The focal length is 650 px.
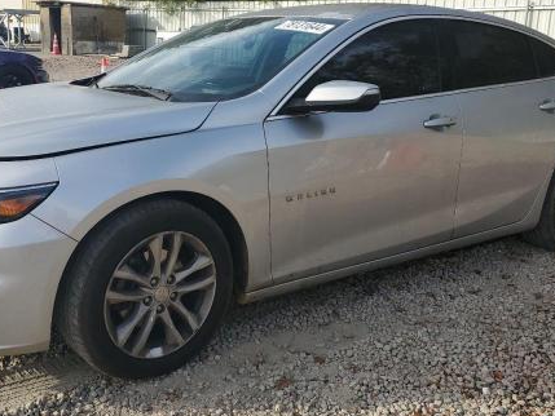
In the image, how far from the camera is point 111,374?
8.86ft

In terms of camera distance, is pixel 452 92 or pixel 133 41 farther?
pixel 133 41

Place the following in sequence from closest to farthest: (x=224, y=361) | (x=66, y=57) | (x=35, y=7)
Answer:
1. (x=224, y=361)
2. (x=66, y=57)
3. (x=35, y=7)

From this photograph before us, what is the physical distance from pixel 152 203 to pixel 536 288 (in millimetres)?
2471

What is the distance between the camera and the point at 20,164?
242 centimetres

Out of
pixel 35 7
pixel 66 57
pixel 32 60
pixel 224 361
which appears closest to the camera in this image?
pixel 224 361

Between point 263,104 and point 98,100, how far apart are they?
83cm

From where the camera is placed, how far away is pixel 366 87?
119 inches

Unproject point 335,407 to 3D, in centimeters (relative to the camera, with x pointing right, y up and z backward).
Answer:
(23, -81, -273)

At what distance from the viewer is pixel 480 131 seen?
3.76 m

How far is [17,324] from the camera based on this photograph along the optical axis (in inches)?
96.0

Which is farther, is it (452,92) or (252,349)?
(452,92)

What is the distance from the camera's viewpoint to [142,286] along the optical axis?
8.88ft

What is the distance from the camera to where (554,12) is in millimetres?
14236

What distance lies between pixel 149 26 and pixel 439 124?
1060 inches

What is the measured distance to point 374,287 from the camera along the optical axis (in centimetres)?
391

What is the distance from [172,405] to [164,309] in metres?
0.39

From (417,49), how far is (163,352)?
211cm

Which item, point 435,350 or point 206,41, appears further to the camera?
point 206,41

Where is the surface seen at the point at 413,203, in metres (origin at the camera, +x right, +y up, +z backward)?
(0.71, 0.03, -3.51)

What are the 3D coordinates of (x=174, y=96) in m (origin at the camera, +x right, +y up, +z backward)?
(-0.50, 0.54, -3.14)

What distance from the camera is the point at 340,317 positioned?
11.5ft

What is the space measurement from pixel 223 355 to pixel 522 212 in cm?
220
